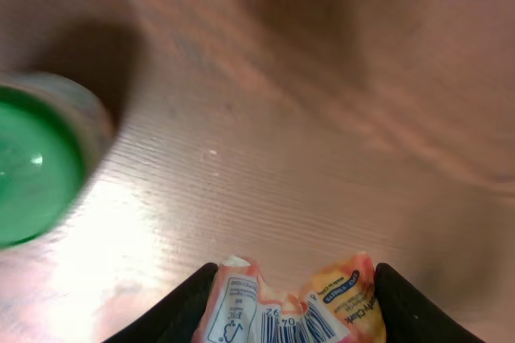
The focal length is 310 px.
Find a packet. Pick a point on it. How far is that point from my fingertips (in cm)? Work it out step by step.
Where the fingertips would meet: at (287, 281), depth ≈ 9.5 cm
Packet: at (256, 313), depth ≈ 7.3 cm
Ahead = object depth − fingertip depth = 7.3 − 9.5 = -2.2 cm
Right of the fingertips ≈ -0.7 cm
Down from the fingertips ≈ 0.0 cm
Total distance = √(ahead² + right² + down²) = √((-2.2)² + (-0.7)² + 0.0²) = 2.3 cm
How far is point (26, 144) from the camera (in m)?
0.111
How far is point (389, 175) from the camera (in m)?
0.271
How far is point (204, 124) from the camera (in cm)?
21.2
